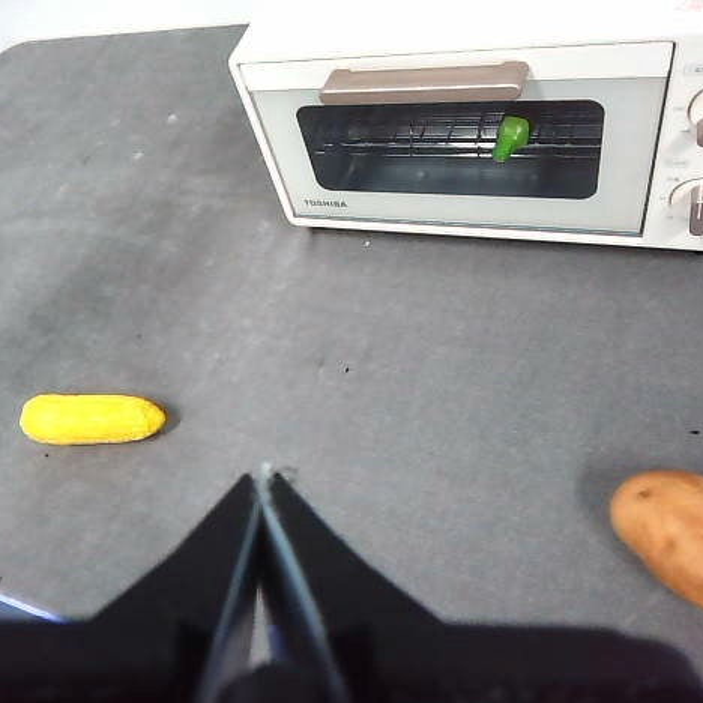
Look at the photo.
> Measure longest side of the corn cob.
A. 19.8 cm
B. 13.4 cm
B
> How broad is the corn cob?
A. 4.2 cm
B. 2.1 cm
A
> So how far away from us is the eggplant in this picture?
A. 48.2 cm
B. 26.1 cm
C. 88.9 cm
A
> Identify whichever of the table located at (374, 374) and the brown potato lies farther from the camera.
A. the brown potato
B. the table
B
